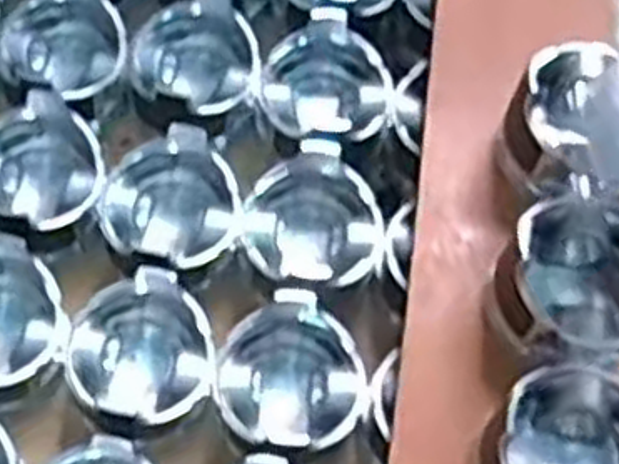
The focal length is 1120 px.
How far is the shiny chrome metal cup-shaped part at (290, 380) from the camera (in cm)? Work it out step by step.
Opposite edges: (290, 288), (290, 451)
Physical span ≈ 9.5 cm
Apparent span = 451 - 288 = 163 px
Distance = focal length * physical span / apparent span = 1120 * 9.5 / 163 = 65.3 cm
